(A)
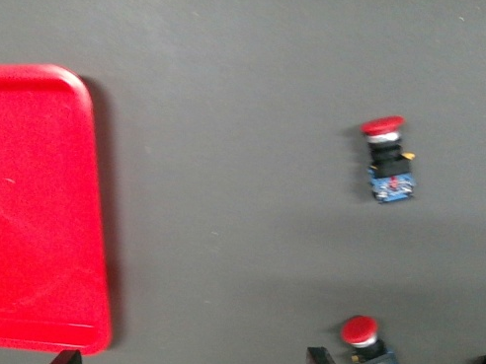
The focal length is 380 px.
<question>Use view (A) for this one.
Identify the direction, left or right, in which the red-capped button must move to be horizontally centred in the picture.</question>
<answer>left</answer>
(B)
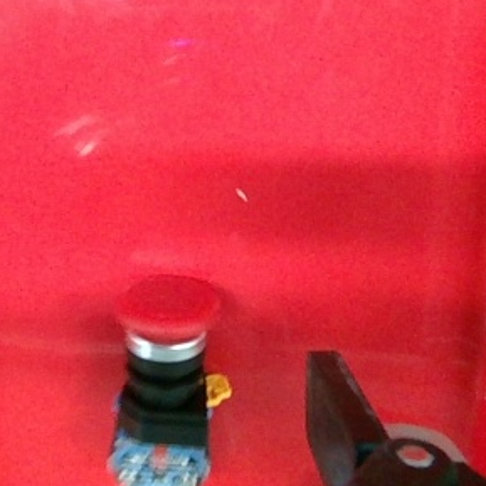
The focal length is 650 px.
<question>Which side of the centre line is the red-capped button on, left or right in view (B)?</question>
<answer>left</answer>
